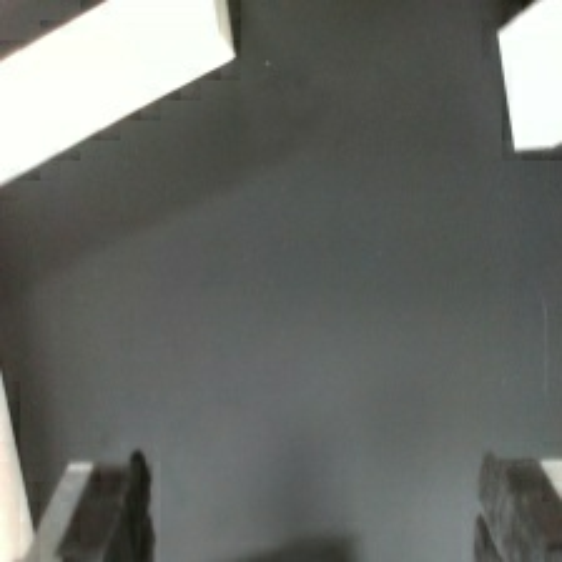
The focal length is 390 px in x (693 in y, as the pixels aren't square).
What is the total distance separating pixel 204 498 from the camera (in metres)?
0.21

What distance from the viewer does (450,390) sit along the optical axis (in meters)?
0.19

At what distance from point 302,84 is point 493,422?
0.422 feet

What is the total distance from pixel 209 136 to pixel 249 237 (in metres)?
0.03

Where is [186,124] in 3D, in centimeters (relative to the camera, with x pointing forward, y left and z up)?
(19.4, 4.8, 4.2)

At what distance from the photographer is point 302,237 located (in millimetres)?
193

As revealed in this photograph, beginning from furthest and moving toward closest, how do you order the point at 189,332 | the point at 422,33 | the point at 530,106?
the point at 189,332
the point at 422,33
the point at 530,106

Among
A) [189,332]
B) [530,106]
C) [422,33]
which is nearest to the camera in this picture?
[530,106]

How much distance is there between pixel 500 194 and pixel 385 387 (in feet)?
0.24

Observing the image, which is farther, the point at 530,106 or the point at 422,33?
the point at 422,33

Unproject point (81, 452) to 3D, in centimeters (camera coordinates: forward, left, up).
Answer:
(21.4, 10.9, -5.3)

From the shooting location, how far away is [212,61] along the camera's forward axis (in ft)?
0.60

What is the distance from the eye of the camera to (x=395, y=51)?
0.597 feet

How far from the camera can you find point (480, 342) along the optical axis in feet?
0.62

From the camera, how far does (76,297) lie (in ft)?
0.68

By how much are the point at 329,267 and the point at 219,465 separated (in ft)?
0.27

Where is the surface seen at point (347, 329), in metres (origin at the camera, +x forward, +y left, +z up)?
(0.194, -0.031, -0.015)

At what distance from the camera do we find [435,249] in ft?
0.61

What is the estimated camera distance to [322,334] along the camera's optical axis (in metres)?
0.20

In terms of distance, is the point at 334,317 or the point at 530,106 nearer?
the point at 530,106

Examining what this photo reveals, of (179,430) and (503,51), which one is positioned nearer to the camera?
(503,51)

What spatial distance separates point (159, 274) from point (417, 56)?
5.43 inches

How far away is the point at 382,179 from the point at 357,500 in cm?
9.1
